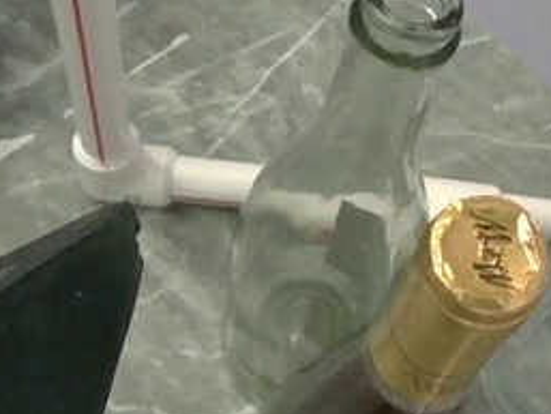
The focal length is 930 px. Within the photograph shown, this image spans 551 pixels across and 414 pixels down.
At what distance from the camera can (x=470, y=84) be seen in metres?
0.603

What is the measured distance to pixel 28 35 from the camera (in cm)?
59.0

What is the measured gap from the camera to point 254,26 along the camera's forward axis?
607 mm

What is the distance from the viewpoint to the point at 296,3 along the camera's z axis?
24.42 inches

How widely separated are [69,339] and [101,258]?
0.014m

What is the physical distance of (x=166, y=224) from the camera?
0.542 metres

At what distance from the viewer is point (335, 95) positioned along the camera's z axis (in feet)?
0.951

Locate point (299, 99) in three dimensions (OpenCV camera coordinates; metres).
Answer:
(0.016, -0.068, 0.587)

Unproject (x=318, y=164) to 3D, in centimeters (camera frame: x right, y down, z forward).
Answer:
(1.5, -1.5, 32.1)

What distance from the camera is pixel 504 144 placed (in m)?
0.584

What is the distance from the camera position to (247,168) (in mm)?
530

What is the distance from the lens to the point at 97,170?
1.647ft

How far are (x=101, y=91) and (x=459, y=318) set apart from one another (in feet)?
0.925

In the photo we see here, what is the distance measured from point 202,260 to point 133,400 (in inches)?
3.23

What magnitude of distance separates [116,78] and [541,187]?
0.278 m

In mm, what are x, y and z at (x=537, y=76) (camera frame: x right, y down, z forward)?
(178, -89, 612)
